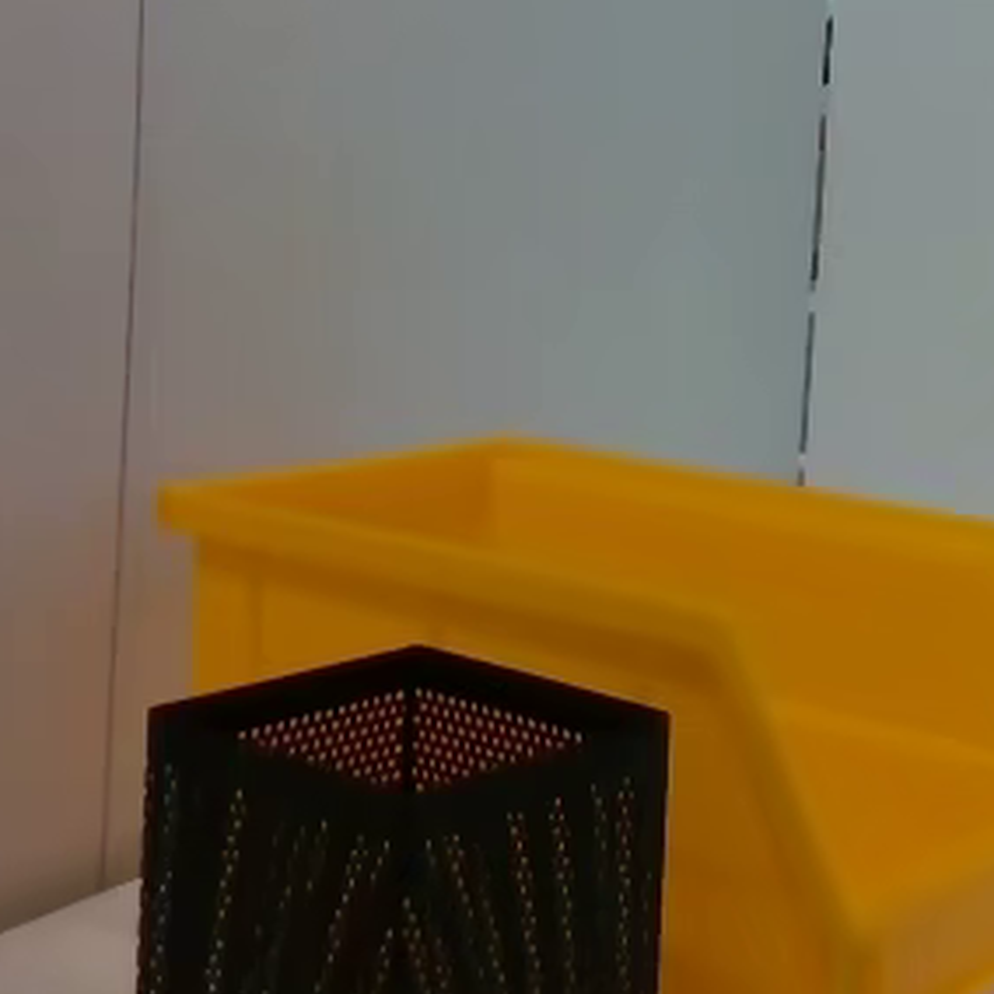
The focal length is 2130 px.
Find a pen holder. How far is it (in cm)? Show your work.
Location: (400, 869)
Edges: (145, 855), (663, 870)
Size in pixels = √((663 − 145)² + (870 − 855)²) = 518 px
Actual size ≈ 9.6 cm
Depth = focal length × actual size ÷ size in pixels = 2130 × 9.6 ÷ 518 = 39.5 cm
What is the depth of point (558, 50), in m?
0.774
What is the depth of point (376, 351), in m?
0.697
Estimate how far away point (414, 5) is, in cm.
70.3
